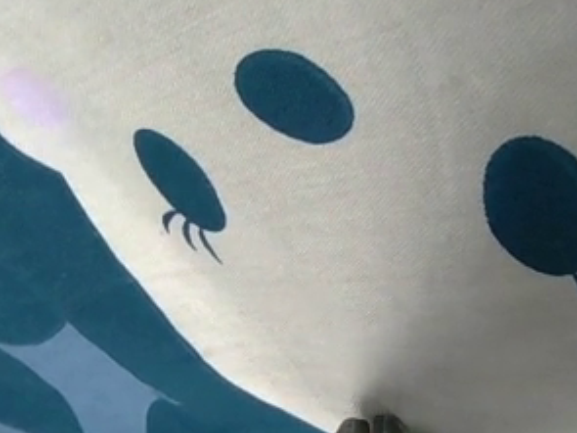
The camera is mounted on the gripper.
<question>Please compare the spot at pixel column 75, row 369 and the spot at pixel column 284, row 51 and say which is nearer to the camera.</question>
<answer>spot at pixel column 284, row 51</answer>
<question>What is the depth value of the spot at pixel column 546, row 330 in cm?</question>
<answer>9.6</answer>
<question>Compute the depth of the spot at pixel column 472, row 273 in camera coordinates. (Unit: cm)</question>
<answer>9.7</answer>
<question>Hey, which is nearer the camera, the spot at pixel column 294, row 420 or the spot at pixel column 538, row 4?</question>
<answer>spot at pixel column 538, row 4</answer>
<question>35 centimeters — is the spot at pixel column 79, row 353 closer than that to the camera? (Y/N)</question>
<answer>Y.</answer>
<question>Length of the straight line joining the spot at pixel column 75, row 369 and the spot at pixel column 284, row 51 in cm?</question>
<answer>14.0</answer>
